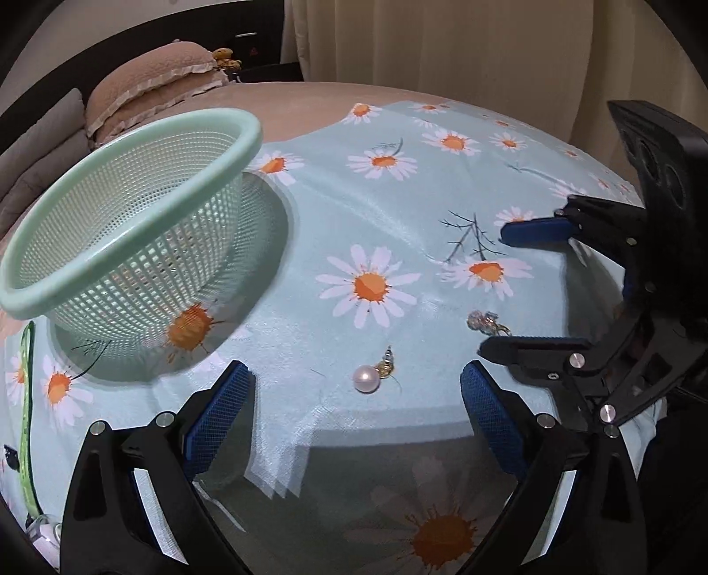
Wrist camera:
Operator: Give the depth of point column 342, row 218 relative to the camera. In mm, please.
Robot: 184 millimetres
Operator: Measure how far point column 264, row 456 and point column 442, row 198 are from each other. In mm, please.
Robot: 207 millimetres
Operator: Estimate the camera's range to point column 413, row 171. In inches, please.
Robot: 8.6 inches
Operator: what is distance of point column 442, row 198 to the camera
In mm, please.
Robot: 201 millimetres
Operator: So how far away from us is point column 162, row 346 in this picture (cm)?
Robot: 11.8 centimetres
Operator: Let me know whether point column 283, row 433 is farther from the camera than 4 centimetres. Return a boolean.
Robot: true
